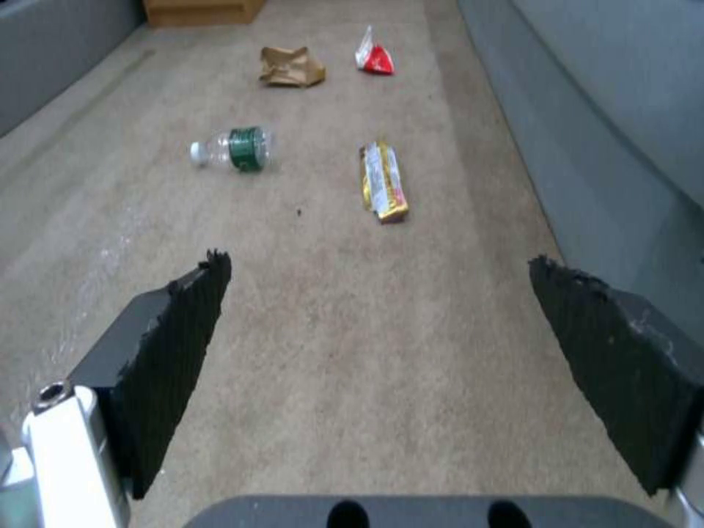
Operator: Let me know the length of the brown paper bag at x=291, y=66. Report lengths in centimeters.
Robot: 17.0 cm
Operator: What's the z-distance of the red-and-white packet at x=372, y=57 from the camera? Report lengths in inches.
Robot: 39.9 in
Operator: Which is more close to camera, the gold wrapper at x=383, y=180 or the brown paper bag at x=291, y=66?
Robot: the gold wrapper
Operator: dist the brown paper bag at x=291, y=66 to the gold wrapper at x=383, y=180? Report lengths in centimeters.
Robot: 48.3 cm
